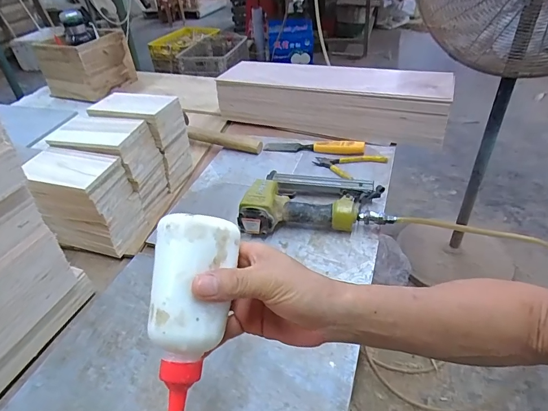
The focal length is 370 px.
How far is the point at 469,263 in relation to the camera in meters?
1.390

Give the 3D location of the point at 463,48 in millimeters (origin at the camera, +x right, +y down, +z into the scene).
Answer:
(552, -456, 1079)

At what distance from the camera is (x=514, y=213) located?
165.0 cm

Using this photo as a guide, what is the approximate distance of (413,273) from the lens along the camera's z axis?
1.371 meters

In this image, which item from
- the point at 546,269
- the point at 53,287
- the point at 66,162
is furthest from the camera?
the point at 546,269

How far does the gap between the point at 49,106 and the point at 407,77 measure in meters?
1.091

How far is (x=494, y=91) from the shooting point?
7.747 ft

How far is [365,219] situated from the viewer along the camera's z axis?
24.57 inches

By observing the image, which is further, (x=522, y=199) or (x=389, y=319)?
(x=522, y=199)

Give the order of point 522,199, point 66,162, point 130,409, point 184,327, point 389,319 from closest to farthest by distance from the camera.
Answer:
point 184,327 → point 389,319 → point 130,409 → point 66,162 → point 522,199

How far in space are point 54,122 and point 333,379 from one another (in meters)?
1.065

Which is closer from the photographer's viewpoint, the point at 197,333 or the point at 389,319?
the point at 197,333

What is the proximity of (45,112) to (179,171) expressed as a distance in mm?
672

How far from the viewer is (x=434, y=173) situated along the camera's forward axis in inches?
73.77

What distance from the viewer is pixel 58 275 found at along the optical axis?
1.702 feet

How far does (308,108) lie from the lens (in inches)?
34.96

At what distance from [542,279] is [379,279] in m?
0.600

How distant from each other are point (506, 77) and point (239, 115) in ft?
2.274

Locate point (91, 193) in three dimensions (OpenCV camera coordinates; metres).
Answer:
(-0.275, -0.017, 0.557)

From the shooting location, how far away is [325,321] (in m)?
0.278

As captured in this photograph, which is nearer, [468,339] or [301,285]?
[301,285]

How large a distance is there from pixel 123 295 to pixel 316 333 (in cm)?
39.8

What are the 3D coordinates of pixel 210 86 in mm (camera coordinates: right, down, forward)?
(-214, -399, 1246)
